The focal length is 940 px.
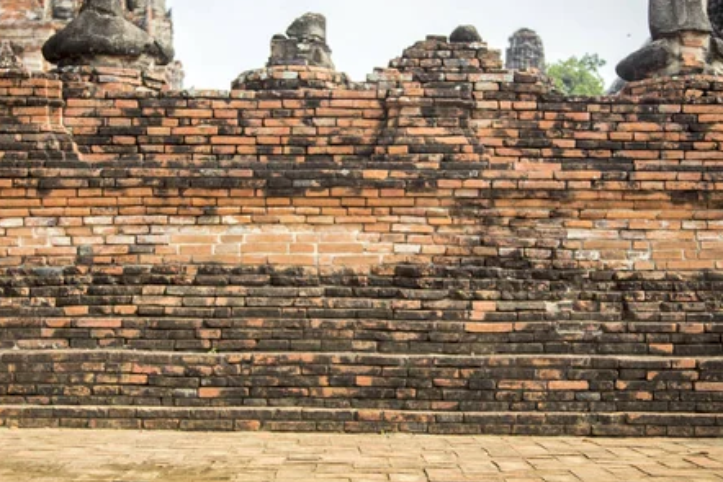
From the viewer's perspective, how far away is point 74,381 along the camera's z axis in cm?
583

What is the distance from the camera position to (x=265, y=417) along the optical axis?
226 inches

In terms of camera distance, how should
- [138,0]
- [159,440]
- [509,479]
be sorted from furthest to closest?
[138,0] → [159,440] → [509,479]

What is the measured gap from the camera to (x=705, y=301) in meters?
6.34

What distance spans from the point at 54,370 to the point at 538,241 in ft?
10.9

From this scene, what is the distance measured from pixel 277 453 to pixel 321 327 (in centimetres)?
119

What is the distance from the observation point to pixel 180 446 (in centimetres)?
516

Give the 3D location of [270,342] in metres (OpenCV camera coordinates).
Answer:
(-0.58, 0.65, 6.02)

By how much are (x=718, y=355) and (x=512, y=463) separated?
1967 millimetres

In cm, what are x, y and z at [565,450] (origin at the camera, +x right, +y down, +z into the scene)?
(114, 117, 529)

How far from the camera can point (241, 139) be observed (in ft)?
21.6

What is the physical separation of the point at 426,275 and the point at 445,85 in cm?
139

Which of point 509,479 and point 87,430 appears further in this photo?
point 87,430

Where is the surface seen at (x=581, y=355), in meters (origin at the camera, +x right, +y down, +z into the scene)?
(1.40, 0.73, 6.05)

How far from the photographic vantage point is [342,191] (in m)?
6.42

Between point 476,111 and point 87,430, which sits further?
point 476,111

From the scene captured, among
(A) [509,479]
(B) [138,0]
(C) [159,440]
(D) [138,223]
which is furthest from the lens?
(B) [138,0]

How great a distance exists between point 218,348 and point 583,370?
2.30 metres

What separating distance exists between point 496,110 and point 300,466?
3.17 meters

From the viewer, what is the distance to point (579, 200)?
6557mm

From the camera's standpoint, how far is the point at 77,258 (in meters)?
6.31

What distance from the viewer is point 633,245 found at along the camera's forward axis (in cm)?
652
